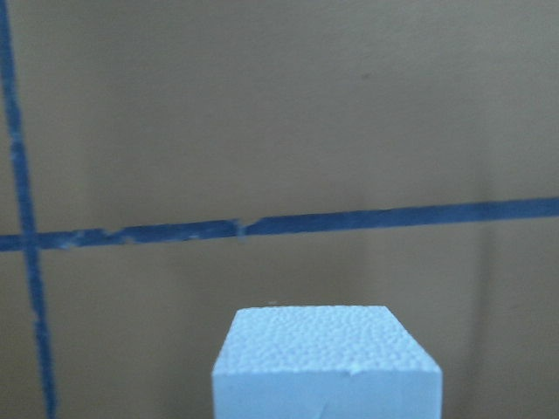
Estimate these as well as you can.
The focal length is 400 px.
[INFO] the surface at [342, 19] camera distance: 20 centimeters.
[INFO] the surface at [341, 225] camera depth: 21 centimeters.
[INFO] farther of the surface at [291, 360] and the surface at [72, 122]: The surface at [72, 122].
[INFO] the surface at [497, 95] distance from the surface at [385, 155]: 6 centimeters.
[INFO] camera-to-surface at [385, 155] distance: 21 centimeters.
